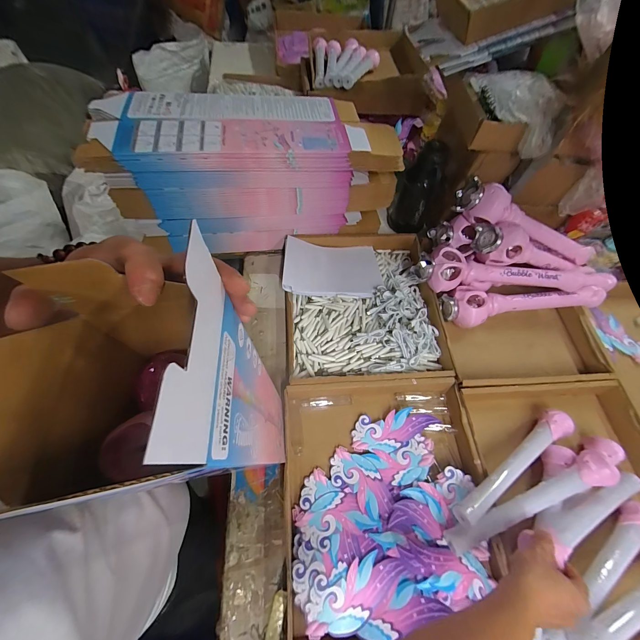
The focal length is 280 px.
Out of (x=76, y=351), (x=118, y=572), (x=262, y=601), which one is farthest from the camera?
(x=262, y=601)

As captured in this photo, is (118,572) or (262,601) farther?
(262,601)

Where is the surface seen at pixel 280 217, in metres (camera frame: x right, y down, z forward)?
(-0.094, -0.241, 0.658)

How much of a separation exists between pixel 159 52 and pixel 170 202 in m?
1.555

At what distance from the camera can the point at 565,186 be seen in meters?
0.639

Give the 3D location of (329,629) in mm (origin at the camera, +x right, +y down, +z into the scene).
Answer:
(13, 435, 394)

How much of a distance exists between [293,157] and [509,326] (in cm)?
63.6

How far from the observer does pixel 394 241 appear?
74.7 cm

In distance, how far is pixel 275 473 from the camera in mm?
515

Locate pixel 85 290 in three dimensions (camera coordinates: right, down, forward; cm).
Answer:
(-13.5, -1.7, 16.1)

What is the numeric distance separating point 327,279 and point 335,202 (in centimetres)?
17.7

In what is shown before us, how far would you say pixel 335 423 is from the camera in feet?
1.830

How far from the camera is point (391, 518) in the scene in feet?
1.520

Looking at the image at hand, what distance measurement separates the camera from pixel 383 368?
58.3cm

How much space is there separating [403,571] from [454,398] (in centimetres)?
30.6

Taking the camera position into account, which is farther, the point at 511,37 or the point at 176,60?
the point at 176,60

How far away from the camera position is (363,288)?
0.663 m

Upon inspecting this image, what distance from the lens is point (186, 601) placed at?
767mm

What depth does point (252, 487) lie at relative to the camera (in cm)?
50.3

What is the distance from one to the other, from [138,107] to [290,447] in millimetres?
714

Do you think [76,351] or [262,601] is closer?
[76,351]

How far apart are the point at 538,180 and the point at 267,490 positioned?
2.848 feet

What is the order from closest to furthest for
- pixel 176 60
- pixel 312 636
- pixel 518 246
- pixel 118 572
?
pixel 118 572
pixel 312 636
pixel 518 246
pixel 176 60
